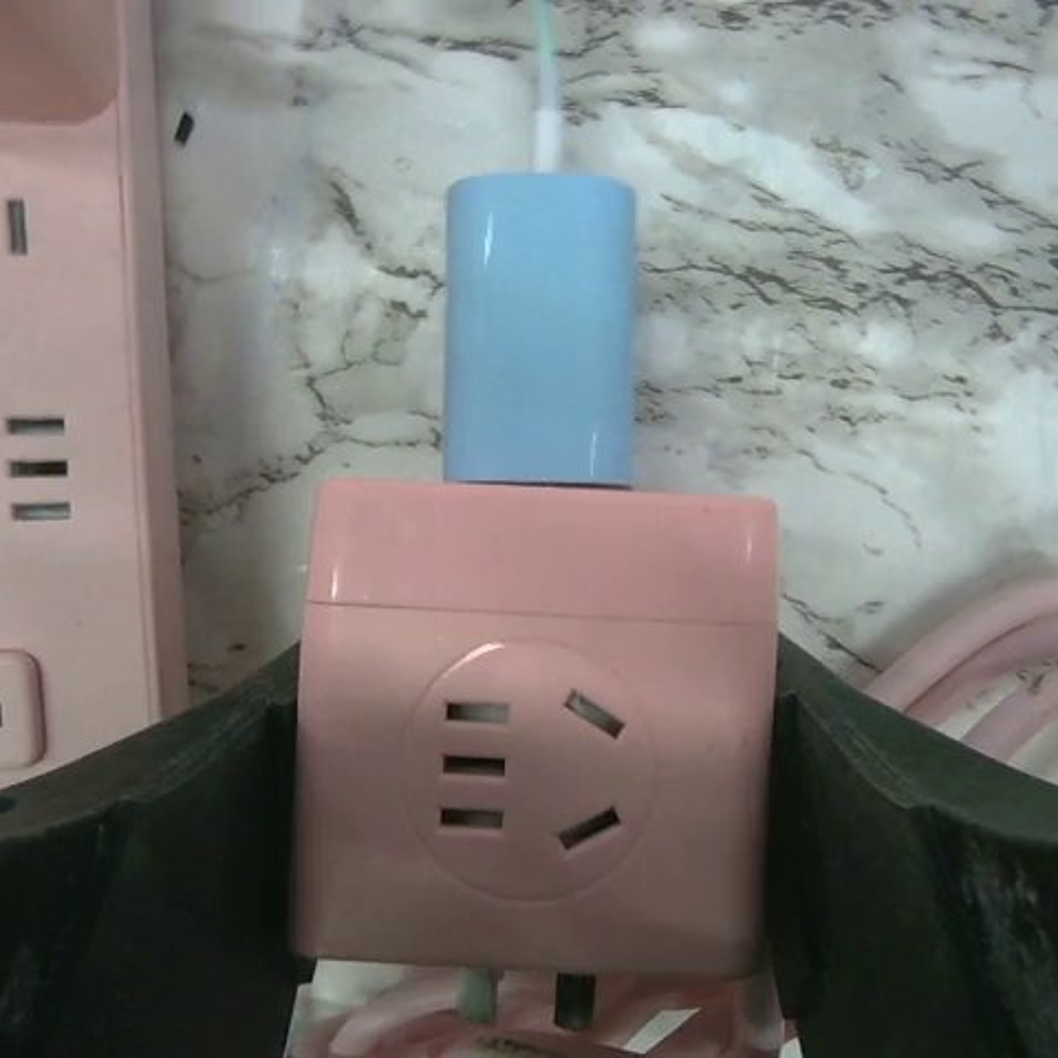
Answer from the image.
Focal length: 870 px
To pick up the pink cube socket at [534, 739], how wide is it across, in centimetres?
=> 5.6 cm
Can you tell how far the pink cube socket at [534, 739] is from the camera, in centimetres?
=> 10.2 cm
